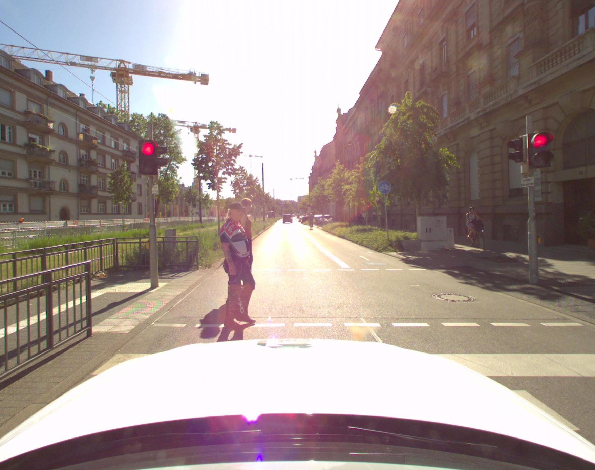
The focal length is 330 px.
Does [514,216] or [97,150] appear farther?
[97,150]

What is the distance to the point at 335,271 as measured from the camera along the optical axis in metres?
9.26

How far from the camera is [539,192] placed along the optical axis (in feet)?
45.7

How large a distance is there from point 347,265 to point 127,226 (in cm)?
2475

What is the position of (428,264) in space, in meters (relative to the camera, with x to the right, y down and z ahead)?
(4.06, 0.88, 10.57)

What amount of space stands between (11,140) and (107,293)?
108ft

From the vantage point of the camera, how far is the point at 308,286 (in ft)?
23.9

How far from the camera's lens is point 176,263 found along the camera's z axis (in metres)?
9.81

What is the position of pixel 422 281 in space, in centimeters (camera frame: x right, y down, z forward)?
(289, 104, 793)

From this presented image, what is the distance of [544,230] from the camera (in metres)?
13.7

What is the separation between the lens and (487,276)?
27.7ft

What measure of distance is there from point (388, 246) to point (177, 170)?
5963cm

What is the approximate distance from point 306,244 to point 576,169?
1142 centimetres

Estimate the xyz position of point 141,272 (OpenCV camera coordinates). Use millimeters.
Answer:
(-4450, 1037, 9172)

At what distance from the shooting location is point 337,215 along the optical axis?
70.6 metres

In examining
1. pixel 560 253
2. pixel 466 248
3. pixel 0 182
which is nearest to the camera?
pixel 560 253

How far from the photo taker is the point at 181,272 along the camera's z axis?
899 cm

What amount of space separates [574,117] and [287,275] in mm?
12423

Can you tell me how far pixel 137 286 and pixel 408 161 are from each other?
13.0m

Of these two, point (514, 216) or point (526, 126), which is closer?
point (526, 126)

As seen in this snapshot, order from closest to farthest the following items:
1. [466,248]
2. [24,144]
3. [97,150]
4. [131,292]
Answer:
[131,292], [466,248], [24,144], [97,150]

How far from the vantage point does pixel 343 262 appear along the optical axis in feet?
36.3

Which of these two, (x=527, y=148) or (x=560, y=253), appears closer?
(x=560, y=253)
